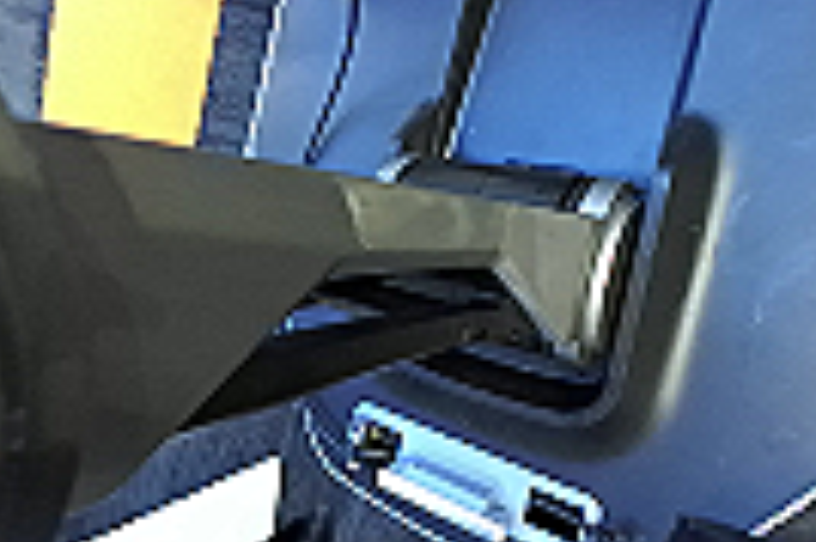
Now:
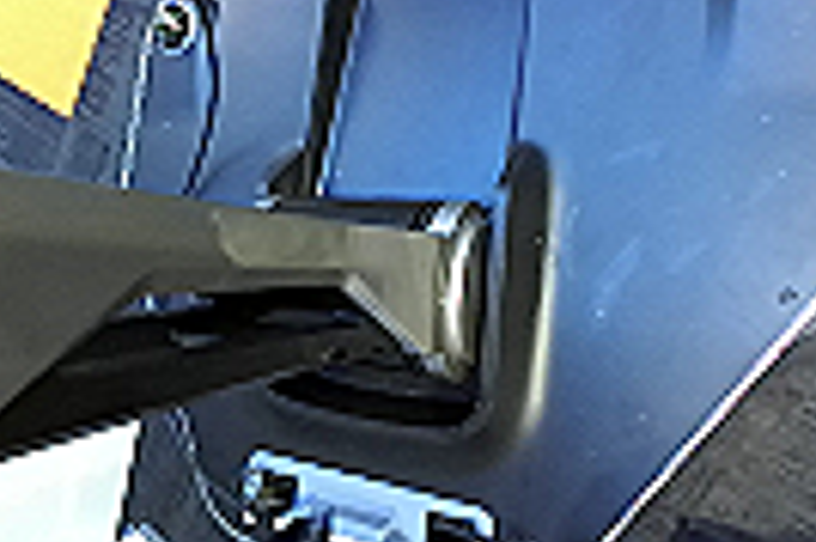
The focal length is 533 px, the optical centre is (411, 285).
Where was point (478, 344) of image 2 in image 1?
[612, 333]
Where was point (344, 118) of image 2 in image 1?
[483, 71]
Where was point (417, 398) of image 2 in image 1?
[534, 375]
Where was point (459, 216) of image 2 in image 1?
[613, 197]
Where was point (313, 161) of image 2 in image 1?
[447, 119]
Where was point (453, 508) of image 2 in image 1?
[561, 491]
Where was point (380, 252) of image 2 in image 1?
[533, 235]
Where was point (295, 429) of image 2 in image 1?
[405, 387]
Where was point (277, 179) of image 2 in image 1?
[410, 137]
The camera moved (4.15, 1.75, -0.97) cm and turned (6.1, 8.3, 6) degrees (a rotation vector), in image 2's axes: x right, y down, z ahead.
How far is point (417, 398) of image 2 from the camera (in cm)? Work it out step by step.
In image 1: (534, 375)
Lens distortion: small
Corrected for the turn = (534, 375) rotated by (-6.1, -8.3, -6) degrees = (468, 422)
Parallax in x = 468 - 417 = 51 px
Pixels from centre = 468 - 411 = 57 px
Depth = (focal length * move right - pixels from centre * move ahead) / parallax = (533 * 4.15 - 57 * (-0.97)) / 51 = (2211.95 - (-55.29)) / 51 = 2267.24 / 51 = 44.5 cm
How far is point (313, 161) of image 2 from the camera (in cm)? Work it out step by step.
In image 1: (447, 119)
Lens distortion: small
Corrected for the turn = (447, 119) rotated by (-6.1, -8.3, -6) degrees = (356, 180)
Parallax in x = 356 - 313 = 43 px
Pixels from centre = 356 - 411 = -55 px
Depth = (focal length * move right - pixels from centre * move ahead) / parallax = (533 * 4.15 - (-55) * (-0.97)) / 43 = (2211.95 - 53.35) / 43 = 2158.6 / 43 = 50.2 cm
